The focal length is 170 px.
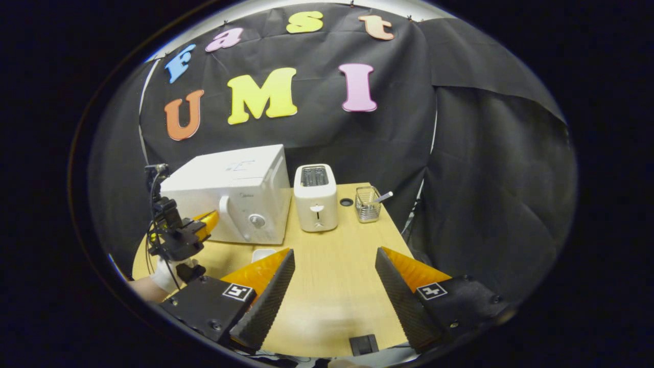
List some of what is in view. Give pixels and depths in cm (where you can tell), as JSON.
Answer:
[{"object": "microwave", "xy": [235, 194], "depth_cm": 32.9}, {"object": "white toaster", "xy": [316, 197], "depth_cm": 44.0}, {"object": "white dish", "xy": [263, 254]}, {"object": "wire holder", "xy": [368, 204]}]

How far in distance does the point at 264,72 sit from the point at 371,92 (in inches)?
21.92

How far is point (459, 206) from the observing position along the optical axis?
66.3 cm

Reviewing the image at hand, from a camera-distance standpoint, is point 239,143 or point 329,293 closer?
point 329,293

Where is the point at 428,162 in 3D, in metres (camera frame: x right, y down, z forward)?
(0.620, -0.184, 0.878)

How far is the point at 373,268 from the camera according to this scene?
1.230 feet

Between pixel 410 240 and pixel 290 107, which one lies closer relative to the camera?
pixel 290 107

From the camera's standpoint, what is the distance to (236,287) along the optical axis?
0.213 ft

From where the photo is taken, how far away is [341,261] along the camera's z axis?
40.5cm

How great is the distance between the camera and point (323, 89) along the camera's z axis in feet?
2.151

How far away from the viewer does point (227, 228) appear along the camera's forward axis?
383 millimetres

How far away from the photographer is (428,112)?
70.7cm

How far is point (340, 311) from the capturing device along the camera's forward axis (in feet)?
0.877

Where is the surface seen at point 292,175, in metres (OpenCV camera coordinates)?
(-0.200, -0.079, 0.852)

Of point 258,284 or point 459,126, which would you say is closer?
point 258,284

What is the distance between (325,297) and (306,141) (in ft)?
2.417

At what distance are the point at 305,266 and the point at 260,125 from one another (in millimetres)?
727

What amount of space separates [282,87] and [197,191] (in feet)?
2.160
